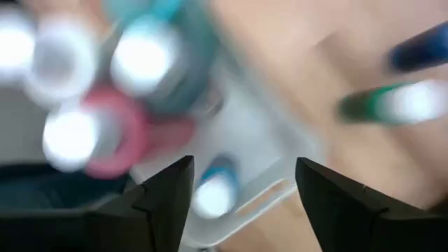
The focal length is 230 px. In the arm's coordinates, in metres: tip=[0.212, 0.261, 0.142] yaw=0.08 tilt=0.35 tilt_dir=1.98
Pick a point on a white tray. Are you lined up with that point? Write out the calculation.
White tray: pixel (253, 131)
Spot straight below the gripper: (249, 139)
Gap right in the picture ≈ 0.004 m
Gap up in the picture ≈ 0.009 m
Picture right, in the arm's axes = (cos(yaw), sin(yaw)) = (cos(0.08), sin(0.08)) = (0.997, 0.080)
Picture up, in the arm's axes = (-sin(yaw), cos(yaw)) = (-0.080, 0.997)
Move = gap right · picture right + gap up · picture up = 0.004 · (0.997, 0.080) + 0.009 · (-0.080, 0.997) = (0.003, 0.009) m
New position = tip + move = (0.212, 0.261) + (0.003, 0.009) = (0.215, 0.270) m
Distance to move = √(0.003² + 0.009²) = 0.009 m
Lined up (within 0.02 m)? 0.009 < 0.02, so yes
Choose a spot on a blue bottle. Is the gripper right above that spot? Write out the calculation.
Blue bottle: pixel (421, 53)
Spot straight below the gripper: (249, 139)
Gap right in the picture ≈ 0.152 m
Gap up in the picture ≈ 0.083 m
Picture right, in the arm's axes = (cos(yaw), sin(yaw)) = (cos(0.08), sin(0.08)) = (0.997, 0.080)
Picture up, in the arm's axes = (-sin(yaw), cos(yaw)) = (-0.080, 0.997)
Move = gap right · picture right + gap up · picture up = 0.152 · (0.997, 0.080) + 0.083 · (-0.080, 0.997) = (0.145, 0.095) m
New position = tip + move = (0.212, 0.261) + (0.145, 0.095) = (0.357, 0.356) m
Distance to move = √(0.145² + 0.095²) = 0.173 m
Lined up (within 0.02 m)? 0.173 ≥ 0.02, so no
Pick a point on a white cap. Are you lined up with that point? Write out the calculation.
White cap: pixel (59, 76)
Spot straight below the gripper: (249, 139)
Gap right in the picture ≈ -0.104 m
Gap up in the picture ≈ 0.045 m
Picture right, in the arm's axes = (cos(yaw), sin(yaw)) = (cos(0.08), sin(0.08)) = (0.997, 0.080)
Picture up, in the arm's axes = (-sin(yaw), cos(yaw)) = (-0.080, 0.997)
Move = gap right · picture right + gap up · picture up = -0.104 · (0.997, 0.080) + 0.045 · (-0.080, 0.997) = (-0.107, 0.037) m
New position = tip + move = (0.212, 0.261) + (-0.107, 0.037) = (0.105, 0.298) m
Distance to move = √((-0.107)² + 0.037²) = 0.113 m
Lined up (within 0.02 m)? 0.113 ≥ 0.02, so no
